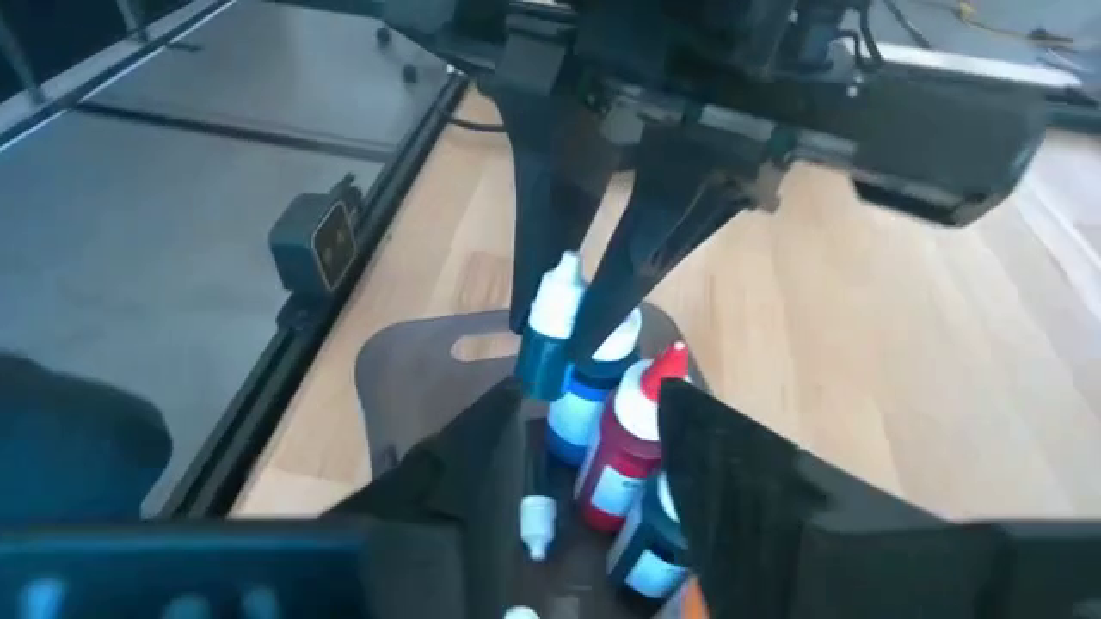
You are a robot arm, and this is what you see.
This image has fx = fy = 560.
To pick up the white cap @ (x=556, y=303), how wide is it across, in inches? About 0.5in
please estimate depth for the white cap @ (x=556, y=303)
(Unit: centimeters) About 17.4cm
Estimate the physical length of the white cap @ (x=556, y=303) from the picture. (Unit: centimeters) About 2.7cm
